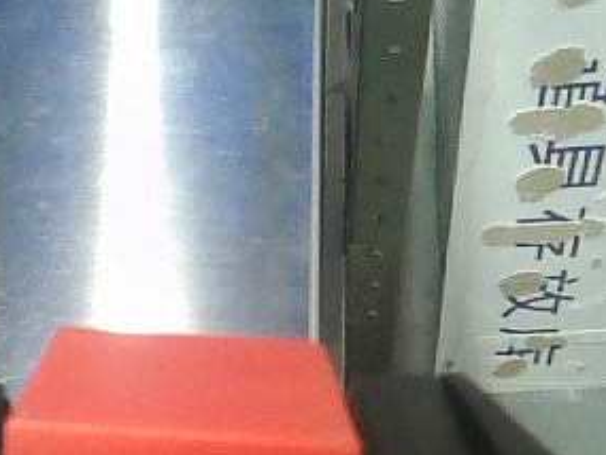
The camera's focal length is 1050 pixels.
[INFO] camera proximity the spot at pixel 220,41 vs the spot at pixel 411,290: the spot at pixel 220,41
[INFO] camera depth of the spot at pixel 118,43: 38.1 cm
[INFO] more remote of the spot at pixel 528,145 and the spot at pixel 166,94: the spot at pixel 528,145
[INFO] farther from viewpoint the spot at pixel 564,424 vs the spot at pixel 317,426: the spot at pixel 564,424
